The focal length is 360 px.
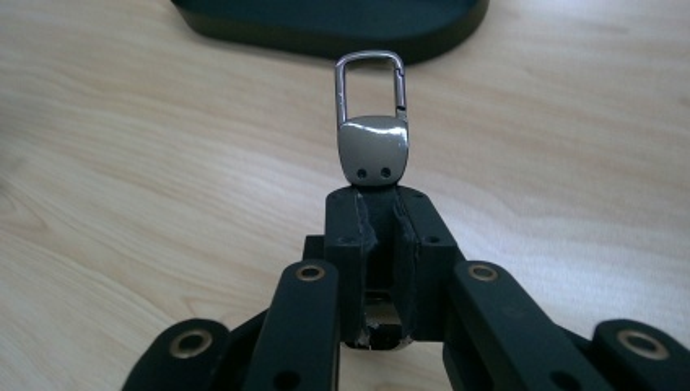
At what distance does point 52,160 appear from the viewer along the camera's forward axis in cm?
29.8

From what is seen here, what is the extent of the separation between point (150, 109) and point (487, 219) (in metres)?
0.281

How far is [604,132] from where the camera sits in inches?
8.70

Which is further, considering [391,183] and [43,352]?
[43,352]

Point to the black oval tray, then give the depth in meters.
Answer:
(326, 25), 0.260 meters

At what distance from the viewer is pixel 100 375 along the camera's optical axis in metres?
0.216

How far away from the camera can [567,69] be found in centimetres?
24.4

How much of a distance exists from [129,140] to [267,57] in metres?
0.134

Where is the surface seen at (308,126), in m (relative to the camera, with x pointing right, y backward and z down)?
(-0.027, -0.264, -0.051)

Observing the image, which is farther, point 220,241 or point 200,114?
point 200,114

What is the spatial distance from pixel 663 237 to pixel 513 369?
207 mm

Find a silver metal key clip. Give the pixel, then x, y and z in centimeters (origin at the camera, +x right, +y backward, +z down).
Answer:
(373,147), at (1.0, -11.9, -1.6)

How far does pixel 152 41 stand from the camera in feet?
1.103

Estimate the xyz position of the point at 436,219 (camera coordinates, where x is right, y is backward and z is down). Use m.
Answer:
(0.024, -0.092, 0.006)

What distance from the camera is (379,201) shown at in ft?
0.387

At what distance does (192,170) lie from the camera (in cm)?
26.7

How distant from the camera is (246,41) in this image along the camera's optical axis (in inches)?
11.96

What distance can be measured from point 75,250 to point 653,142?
1.292ft

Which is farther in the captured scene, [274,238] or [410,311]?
[274,238]
